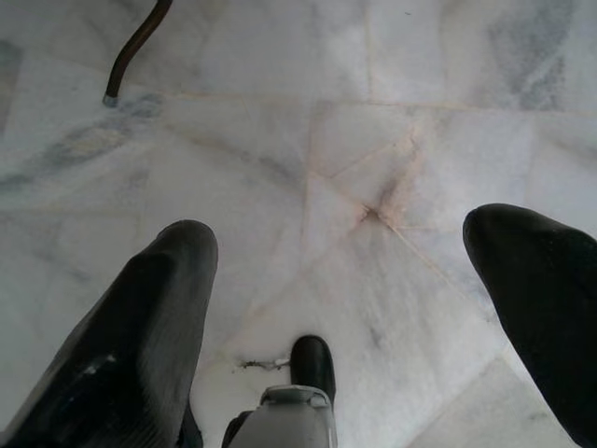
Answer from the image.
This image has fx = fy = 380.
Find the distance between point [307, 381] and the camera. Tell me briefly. Approximately 23 in.
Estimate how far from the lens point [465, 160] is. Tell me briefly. Depth: 27 in.
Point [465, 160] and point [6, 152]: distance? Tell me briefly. 37 in
